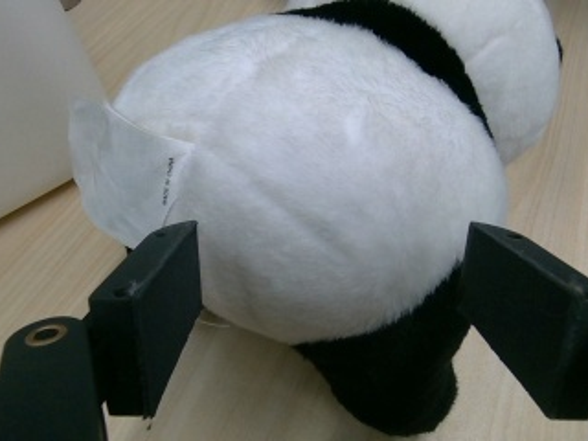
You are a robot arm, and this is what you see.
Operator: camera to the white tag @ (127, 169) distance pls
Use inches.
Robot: ~4.5 in.
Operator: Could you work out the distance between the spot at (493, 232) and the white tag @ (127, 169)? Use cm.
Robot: ~9.7 cm.
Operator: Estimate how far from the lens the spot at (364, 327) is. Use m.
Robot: ~0.122 m.
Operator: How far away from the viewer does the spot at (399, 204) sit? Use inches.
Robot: ~4.5 in.
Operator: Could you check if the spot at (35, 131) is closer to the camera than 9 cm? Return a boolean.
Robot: False
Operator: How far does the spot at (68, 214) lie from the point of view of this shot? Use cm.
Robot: ~24.5 cm.
